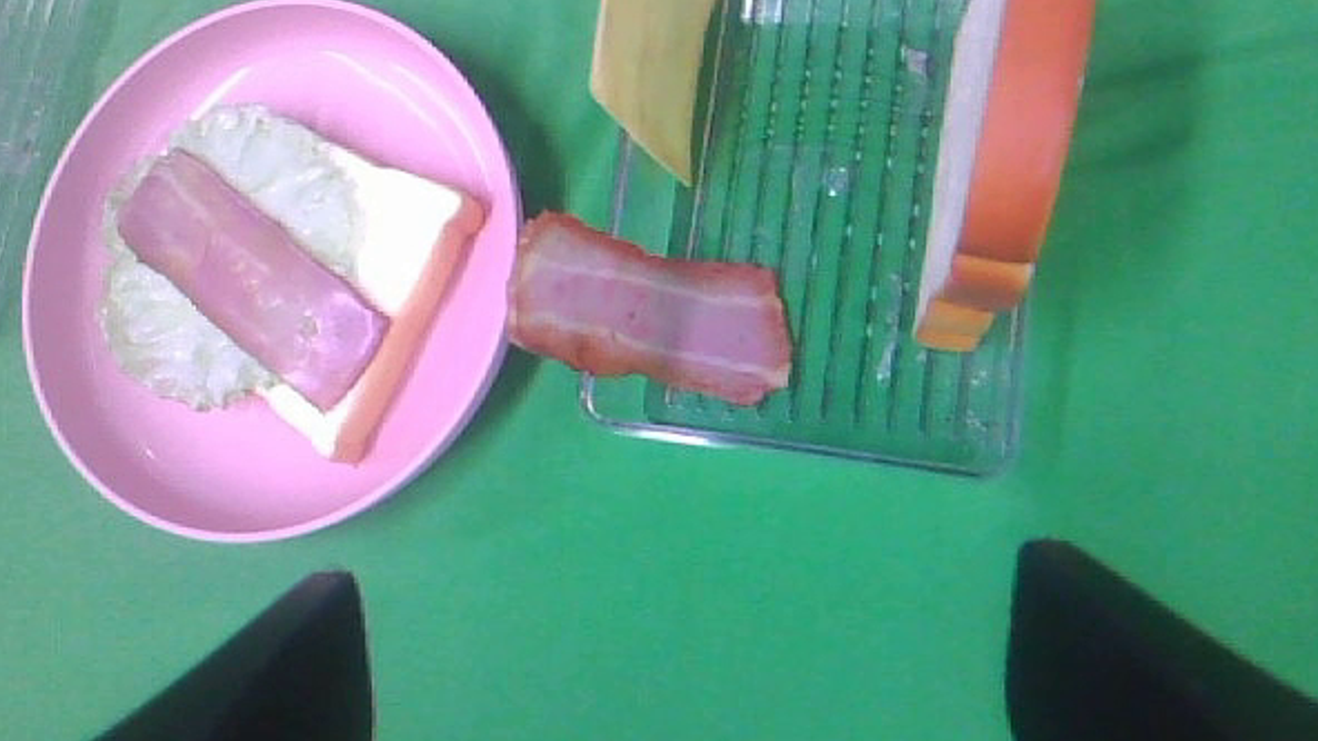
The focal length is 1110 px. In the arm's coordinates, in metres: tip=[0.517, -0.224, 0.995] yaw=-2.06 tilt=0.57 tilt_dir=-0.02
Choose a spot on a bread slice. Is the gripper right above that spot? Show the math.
Bread slice: at (1027, 30)
Spot straight below the gripper: (866, 546)
Error right in the image ~ 0.047 m
Error up in the image ~ 0.122 m
Image right, in the arm's axes = (cos(yaw), sin(yaw)) = (cos(-2.06), sin(-2.06)) = (-0.470, -0.883)
Image up, in the arm's axes = (-sin(yaw), cos(yaw)) = (0.883, -0.470)
Move = error right * image right + error up * image up = 0.047 * (-0.470, -0.883) + 0.122 * (0.883, -0.470) = (0.086, -0.099) m
New position = tip + move = (0.517, -0.224) + (0.086, -0.099) = (0.603, -0.323) m
Length of the move = sqrt(0.086**2 + (-0.099)**2) = 0.131 m
Lined up (within 0.02 m)? 0.131 >= 0.02, so no
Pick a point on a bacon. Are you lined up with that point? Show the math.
Bacon: at (606, 308)
Spot straight below the gripper: (866, 546)
Error right in the image ~ -0.077 m
Error up in the image ~ 0.076 m
Image right, in the arm's axes = (cos(yaw), sin(yaw)) = (cos(-2.06), sin(-2.06)) = (-0.470, -0.883)
Image up, in the arm's axes = (-sin(yaw), cos(yaw)) = (0.883, -0.470)
Move = error right * image right + error up * image up = -0.077 * (-0.470, -0.883) + 0.076 * (0.883, -0.470) = (0.103, 0.032) m
New position = tip + move = (0.517, -0.224) + (0.103, 0.032) = (0.620, -0.192) m
Length of the move = sqrt(0.103**2 + 0.032**2) = 0.108 m
Lined up (within 0.02 m)? 0.108 >= 0.02, so no
